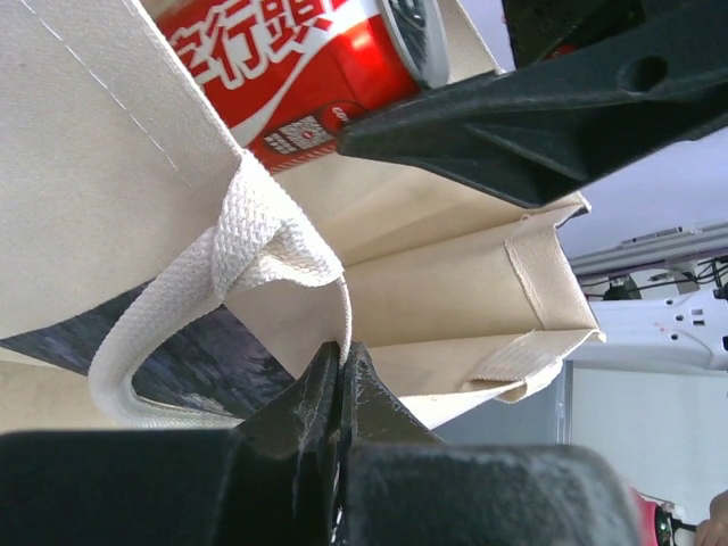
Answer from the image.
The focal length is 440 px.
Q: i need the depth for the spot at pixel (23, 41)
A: Maybe 0.085 m.
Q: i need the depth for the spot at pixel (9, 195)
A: Maybe 0.111 m.
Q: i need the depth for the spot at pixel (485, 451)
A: Maybe 0.032 m.
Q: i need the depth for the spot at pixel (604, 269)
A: Maybe 0.755 m.
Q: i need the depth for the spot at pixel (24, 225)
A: Maybe 0.119 m.
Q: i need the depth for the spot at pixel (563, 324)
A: Maybe 0.271 m.
